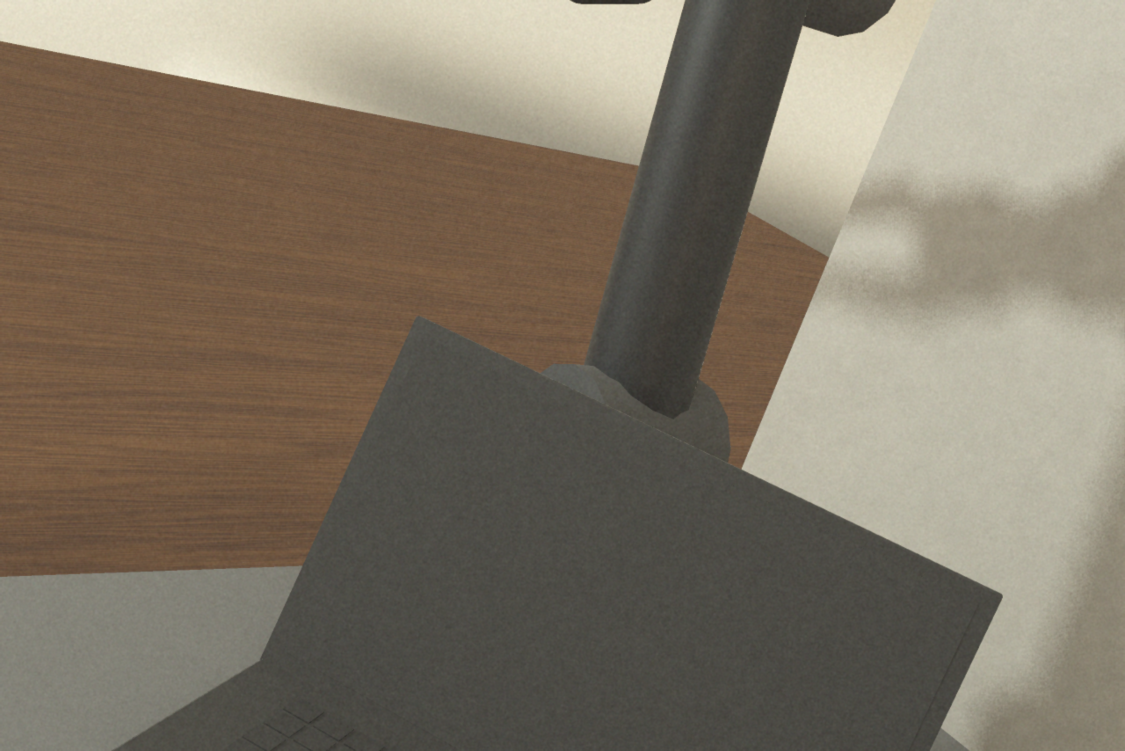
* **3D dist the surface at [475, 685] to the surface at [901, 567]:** 9.0 in
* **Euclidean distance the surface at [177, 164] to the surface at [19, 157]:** 20.0 in
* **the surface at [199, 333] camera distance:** 122.8 in
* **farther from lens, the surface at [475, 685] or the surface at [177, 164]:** the surface at [177, 164]
